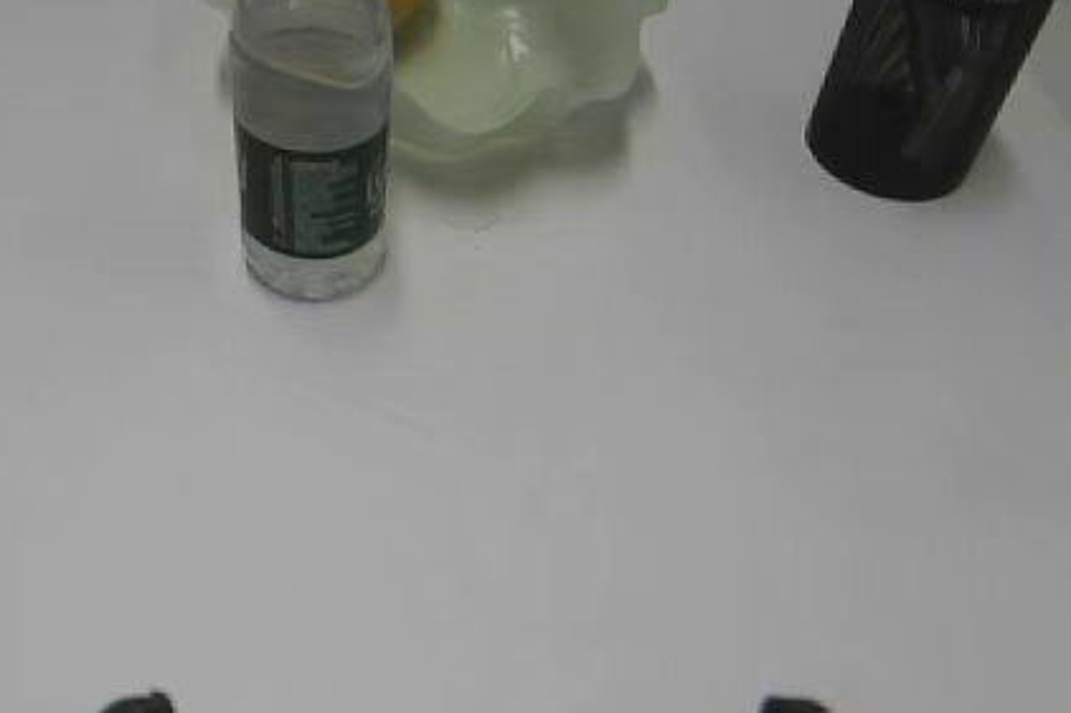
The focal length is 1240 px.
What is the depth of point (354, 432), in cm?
46.8
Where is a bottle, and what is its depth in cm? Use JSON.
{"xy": [313, 39], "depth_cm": 42.9}
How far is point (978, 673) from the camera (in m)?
0.424
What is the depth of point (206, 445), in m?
0.459
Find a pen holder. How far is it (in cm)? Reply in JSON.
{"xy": [927, 90], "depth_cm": 54.0}
